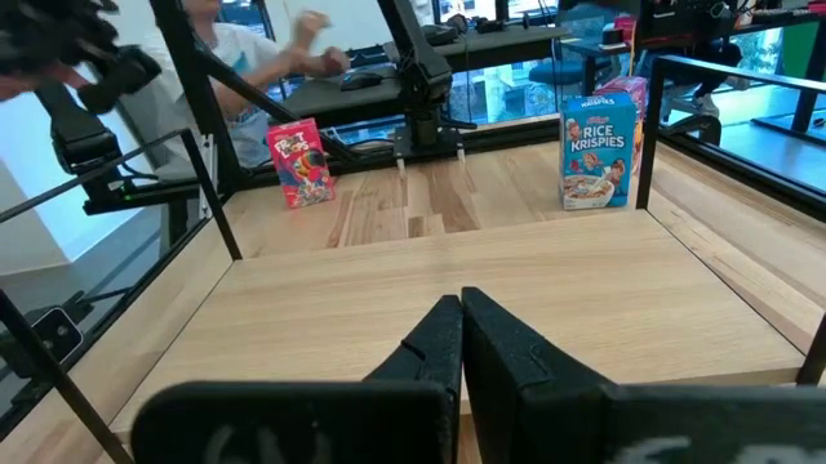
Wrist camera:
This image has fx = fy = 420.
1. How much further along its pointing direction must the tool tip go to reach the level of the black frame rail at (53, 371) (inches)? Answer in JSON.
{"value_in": 4.1}
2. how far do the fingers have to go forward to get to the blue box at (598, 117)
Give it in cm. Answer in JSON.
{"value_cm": 37.0}
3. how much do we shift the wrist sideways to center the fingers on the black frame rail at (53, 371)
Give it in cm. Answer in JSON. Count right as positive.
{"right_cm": -22.7}
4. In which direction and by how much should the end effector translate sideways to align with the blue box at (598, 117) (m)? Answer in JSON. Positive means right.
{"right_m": 0.180}
